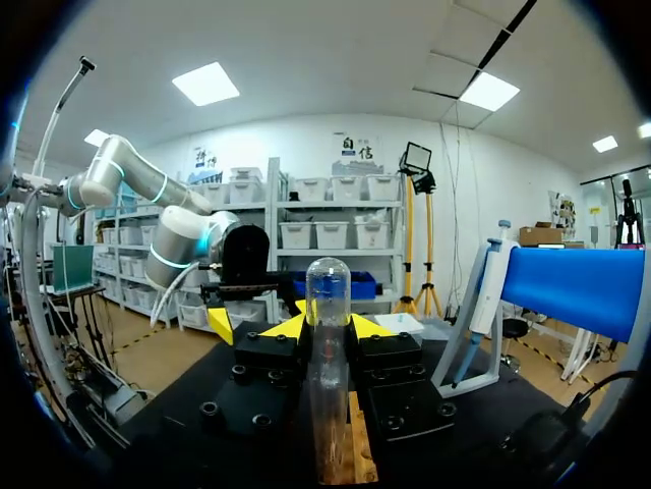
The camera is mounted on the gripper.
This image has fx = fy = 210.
[INFO] closest to lens, pixel (463, 138) or pixel (374, 226): pixel (374, 226)
[INFO] distance camera to pixel (200, 326): 6.1 feet
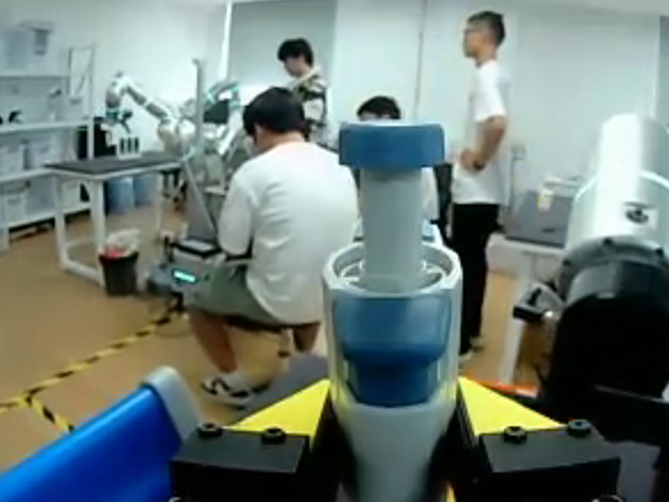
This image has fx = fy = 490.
[INFO] closest to lens, pixel (156, 106) or pixel (239, 221): pixel (239, 221)
[INFO] distance camera to pixel (33, 296): 8.9 feet
